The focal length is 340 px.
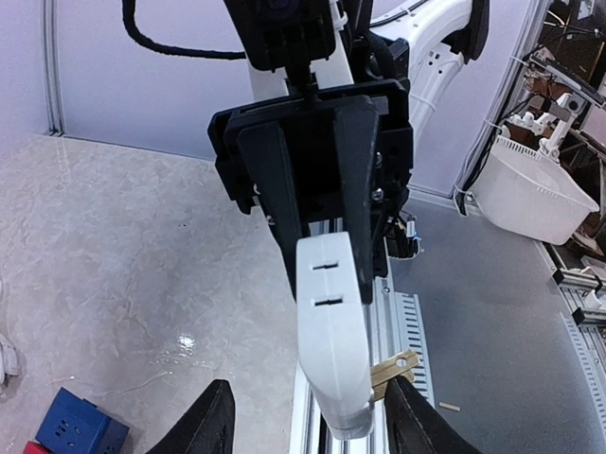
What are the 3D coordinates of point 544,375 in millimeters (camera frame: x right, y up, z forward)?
(380, -232, 396)

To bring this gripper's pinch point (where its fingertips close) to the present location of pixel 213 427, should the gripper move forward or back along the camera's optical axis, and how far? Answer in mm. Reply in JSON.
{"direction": "back", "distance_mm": 21}

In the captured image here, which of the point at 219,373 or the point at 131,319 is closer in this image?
the point at 219,373

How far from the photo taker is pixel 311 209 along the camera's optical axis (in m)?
0.157

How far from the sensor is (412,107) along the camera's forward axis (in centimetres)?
42.1

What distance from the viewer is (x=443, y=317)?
0.459m

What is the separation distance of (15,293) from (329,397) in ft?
1.532

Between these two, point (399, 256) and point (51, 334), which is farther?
point (399, 256)

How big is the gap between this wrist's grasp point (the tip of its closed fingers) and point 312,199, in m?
0.091

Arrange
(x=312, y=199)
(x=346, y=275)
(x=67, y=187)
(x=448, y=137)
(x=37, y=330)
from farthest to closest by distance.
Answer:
1. (x=448, y=137)
2. (x=67, y=187)
3. (x=37, y=330)
4. (x=312, y=199)
5. (x=346, y=275)

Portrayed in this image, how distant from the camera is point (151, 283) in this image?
1.327 feet

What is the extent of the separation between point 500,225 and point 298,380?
0.601 metres

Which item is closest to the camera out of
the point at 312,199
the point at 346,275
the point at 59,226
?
the point at 346,275

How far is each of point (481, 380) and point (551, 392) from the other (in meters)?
0.146

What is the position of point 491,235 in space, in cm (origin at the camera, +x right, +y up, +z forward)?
(42.0, -1.7, 66.8)

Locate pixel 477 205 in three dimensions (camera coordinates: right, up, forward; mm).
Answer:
(419, 53, 733)

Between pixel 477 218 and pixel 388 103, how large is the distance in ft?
2.174

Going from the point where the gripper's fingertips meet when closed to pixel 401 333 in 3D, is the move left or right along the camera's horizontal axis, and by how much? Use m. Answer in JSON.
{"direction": "right", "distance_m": 0.129}

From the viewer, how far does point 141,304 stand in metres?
0.376

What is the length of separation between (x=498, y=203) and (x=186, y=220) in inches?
25.52

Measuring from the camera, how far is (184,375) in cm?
32.2

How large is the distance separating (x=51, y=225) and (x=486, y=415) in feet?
2.260

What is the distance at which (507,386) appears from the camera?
376 mm

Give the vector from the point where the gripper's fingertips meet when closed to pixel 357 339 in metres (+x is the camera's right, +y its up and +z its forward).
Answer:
(0.012, 0.024, -0.016)

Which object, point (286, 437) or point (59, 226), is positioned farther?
point (59, 226)

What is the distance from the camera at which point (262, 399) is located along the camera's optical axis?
1.056 ft

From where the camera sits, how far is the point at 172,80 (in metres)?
0.633
